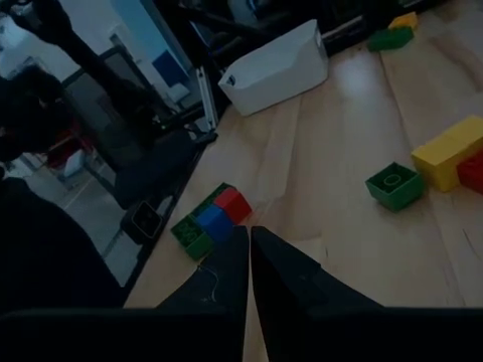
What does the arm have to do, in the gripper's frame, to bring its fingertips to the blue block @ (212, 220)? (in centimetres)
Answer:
1.9 centimetres left, 11.7 centimetres down and 23.9 centimetres forward
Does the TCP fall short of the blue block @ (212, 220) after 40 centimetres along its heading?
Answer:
No
